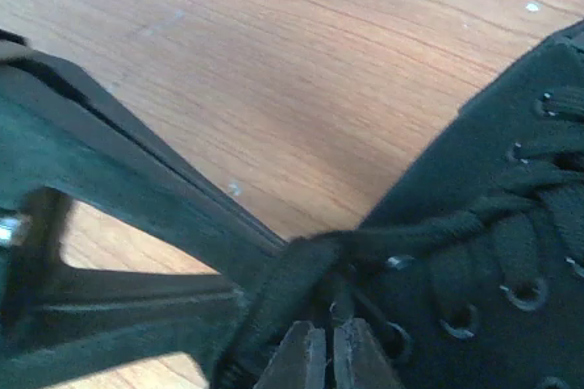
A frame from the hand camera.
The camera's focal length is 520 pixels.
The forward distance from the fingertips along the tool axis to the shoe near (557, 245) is 0.039 m.
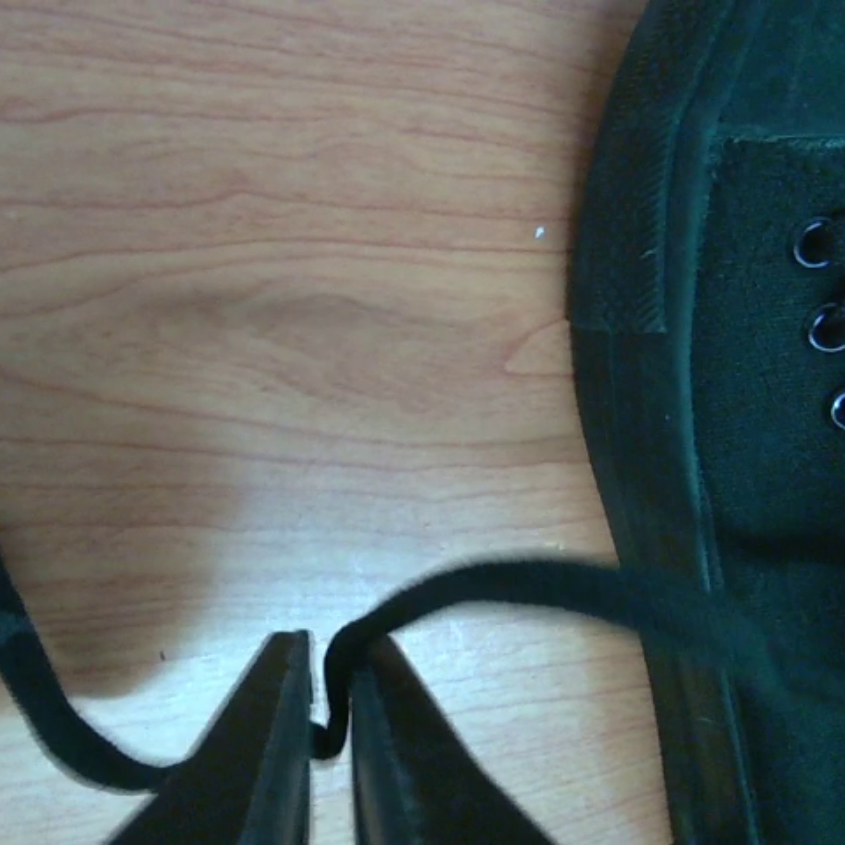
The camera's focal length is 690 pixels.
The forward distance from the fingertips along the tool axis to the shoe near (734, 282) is 0.055 m.
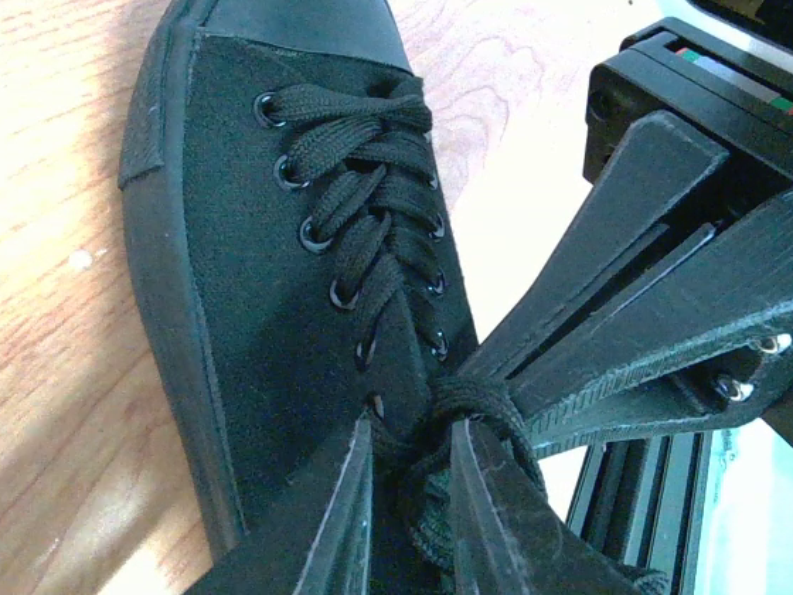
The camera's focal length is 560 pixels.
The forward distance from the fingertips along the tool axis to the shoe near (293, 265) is 0.044 m.
